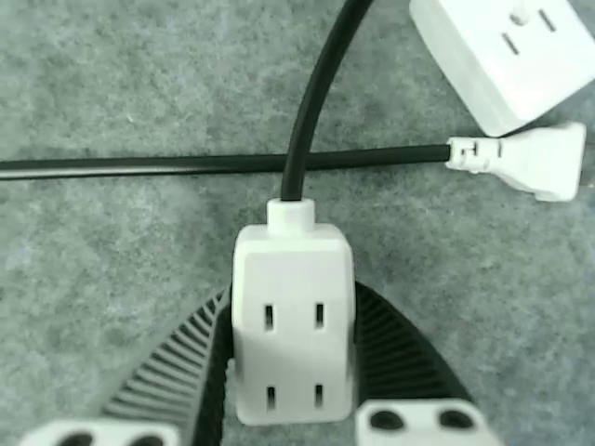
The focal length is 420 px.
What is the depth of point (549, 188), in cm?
12.6
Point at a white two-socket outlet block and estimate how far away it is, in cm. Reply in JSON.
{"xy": [293, 344], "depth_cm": 10.3}
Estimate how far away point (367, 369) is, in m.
0.09
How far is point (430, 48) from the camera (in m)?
0.13
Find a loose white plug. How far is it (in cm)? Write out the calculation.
Position in the image: (524, 163)
Opposite edges: (446, 161), (581, 161)
Apparent size = 581 - 446 = 135 px
Physical size ~ 3.9 cm
Distance = focal length * physical size / apparent size = 420 * 3.9 / 135 = 12.1 cm
